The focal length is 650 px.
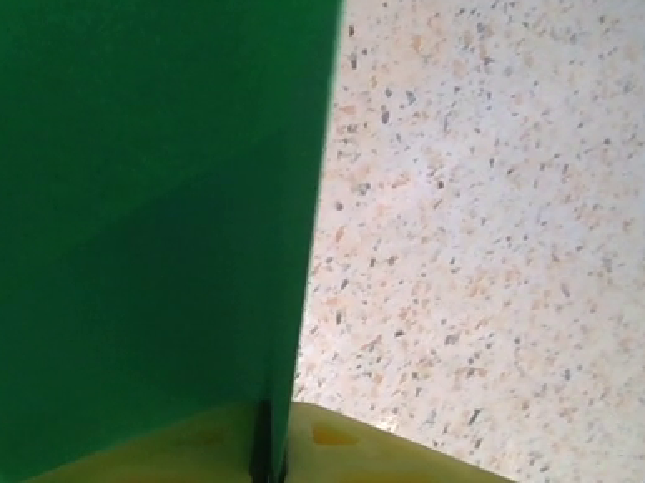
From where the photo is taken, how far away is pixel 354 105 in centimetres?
15.3

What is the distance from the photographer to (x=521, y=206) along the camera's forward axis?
200 millimetres

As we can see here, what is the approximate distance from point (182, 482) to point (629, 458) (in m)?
0.247

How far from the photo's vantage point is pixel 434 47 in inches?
6.57

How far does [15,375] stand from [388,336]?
0.093 m

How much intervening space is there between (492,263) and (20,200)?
13.6cm

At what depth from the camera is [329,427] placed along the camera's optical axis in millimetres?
82

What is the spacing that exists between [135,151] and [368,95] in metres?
0.061

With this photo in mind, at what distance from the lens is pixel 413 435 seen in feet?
0.603

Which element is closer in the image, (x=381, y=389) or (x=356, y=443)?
(x=356, y=443)

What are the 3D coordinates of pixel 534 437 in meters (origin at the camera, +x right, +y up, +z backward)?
(0.069, -0.064, -0.223)

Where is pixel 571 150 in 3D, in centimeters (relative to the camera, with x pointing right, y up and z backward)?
(7.9, 3.0, -21.3)

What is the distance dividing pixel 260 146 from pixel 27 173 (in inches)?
1.94

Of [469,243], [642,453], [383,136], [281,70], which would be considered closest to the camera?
[281,70]

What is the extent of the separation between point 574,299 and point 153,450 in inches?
7.28

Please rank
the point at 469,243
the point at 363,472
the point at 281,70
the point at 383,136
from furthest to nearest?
1. the point at 469,243
2. the point at 383,136
3. the point at 281,70
4. the point at 363,472

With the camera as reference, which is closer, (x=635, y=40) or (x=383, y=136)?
(x=383, y=136)

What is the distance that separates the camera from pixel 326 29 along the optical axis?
144 mm

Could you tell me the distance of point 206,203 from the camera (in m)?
0.132

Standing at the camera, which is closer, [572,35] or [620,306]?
[572,35]

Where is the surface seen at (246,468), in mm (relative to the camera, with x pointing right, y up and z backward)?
(-8, -25, -72)

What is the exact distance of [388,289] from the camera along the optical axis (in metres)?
0.169

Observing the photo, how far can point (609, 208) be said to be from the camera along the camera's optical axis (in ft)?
0.766
